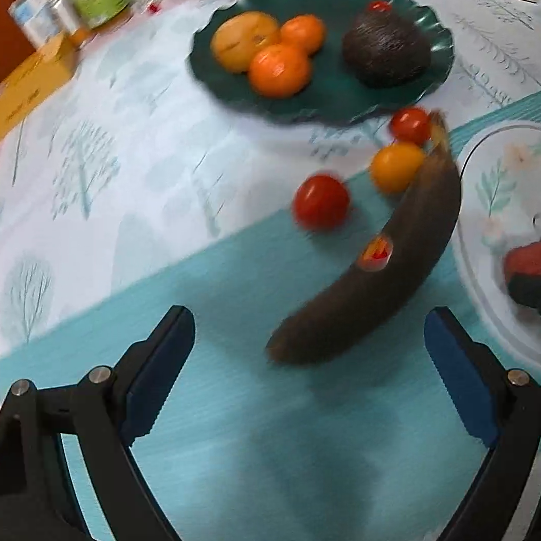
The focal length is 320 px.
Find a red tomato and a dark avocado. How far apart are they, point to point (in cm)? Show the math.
Red tomato: pixel (320, 200), depth ≈ 17.1 cm
Dark avocado: pixel (385, 49), depth ≈ 18.9 cm
Gap across the image ≈ 11.7 cm
Depth gap = 18.9 - 17.1 = 1.8 cm
Straight-line distance = √(gap across the image² + depth gap²) = √(11.7² + 1.8²) = 11.8 cm
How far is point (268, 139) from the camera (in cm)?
22.2
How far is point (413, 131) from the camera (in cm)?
19.3
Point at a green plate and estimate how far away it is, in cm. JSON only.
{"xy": [334, 98], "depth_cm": 22.5}
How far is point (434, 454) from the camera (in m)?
0.131
